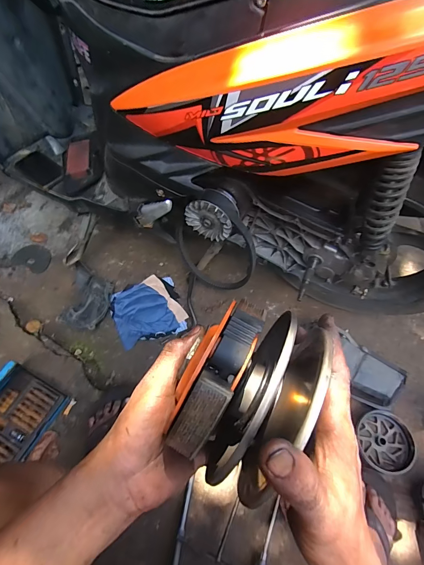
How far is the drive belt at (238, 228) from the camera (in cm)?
82.2
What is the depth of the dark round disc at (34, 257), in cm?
103.3
